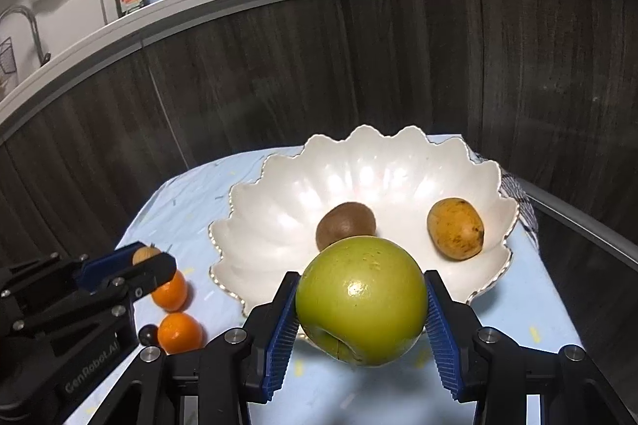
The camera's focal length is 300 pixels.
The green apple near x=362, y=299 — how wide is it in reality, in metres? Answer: approx. 0.045 m
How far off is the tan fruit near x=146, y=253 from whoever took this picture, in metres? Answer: approx. 0.146 m
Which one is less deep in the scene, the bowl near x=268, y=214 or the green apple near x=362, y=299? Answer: the green apple
